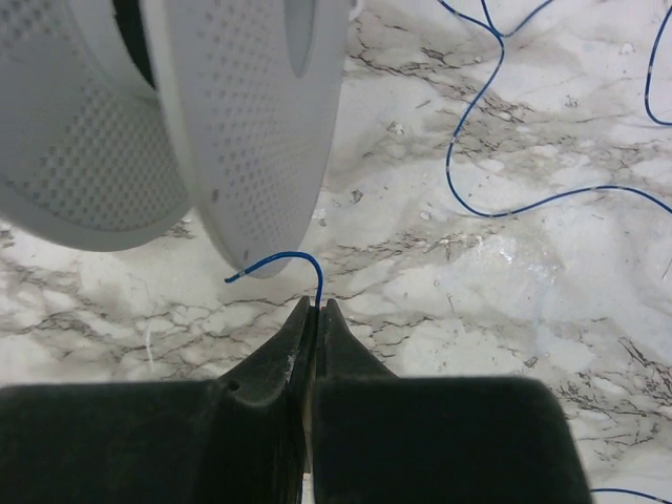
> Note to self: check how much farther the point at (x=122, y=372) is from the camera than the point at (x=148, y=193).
approx. 9.0 cm
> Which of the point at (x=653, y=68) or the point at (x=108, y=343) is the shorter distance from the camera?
the point at (x=653, y=68)
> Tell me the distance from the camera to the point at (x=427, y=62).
approx. 23.7 cm
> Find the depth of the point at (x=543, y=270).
approx. 23.3 cm
